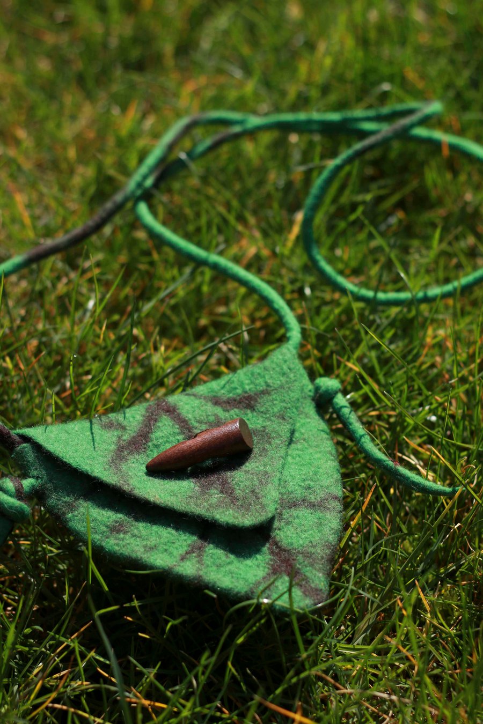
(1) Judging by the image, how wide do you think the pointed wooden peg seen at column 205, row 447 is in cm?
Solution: 1.0 cm.
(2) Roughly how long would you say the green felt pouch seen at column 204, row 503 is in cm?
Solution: 11.8 cm.
